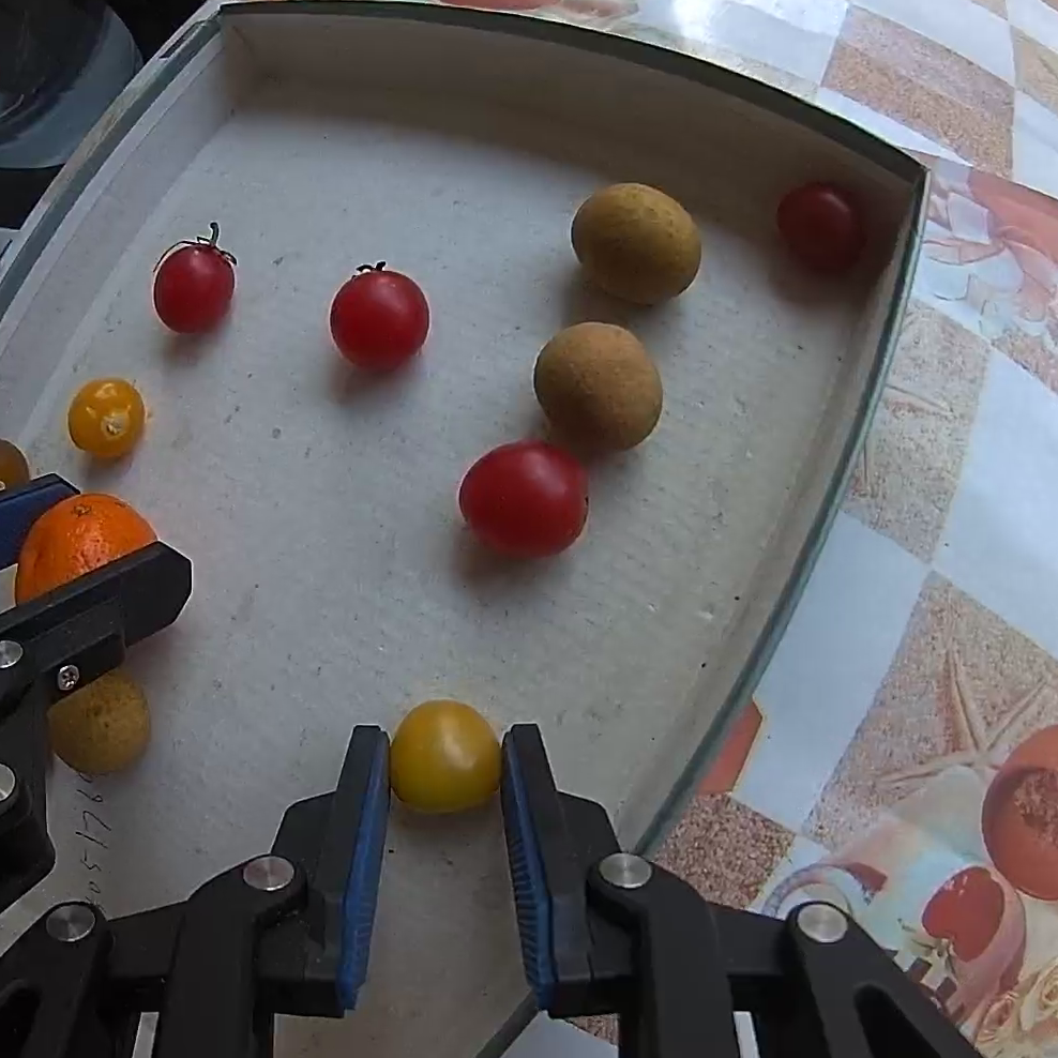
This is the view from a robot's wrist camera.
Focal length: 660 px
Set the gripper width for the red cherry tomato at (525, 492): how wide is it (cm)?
2.4 centimetres

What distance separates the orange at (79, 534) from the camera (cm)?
12.8 centimetres

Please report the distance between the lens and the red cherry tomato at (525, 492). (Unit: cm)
11.6 centimetres

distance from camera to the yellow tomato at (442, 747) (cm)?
11.4 centimetres

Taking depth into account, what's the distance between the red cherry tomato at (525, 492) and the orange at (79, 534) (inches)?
3.7 inches

